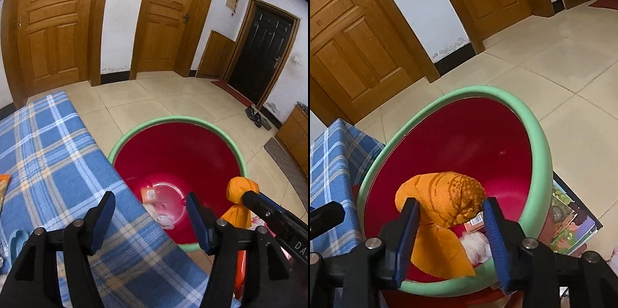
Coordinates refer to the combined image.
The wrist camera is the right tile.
Estimate how far from the lens the point at (509, 284) is. [centimetres]
=> 6.6 cm.
Check which of the orange knotted bag near (446, 196) and the point at (415, 307) is farther from the camera.
=> The point at (415, 307).
What distance separates the point at (400, 9) from the camera? [centimetres]
=> 119.7 cm.
Quick one: depth of the point at (389, 287)? [centimetres]
=> 6.6 cm.
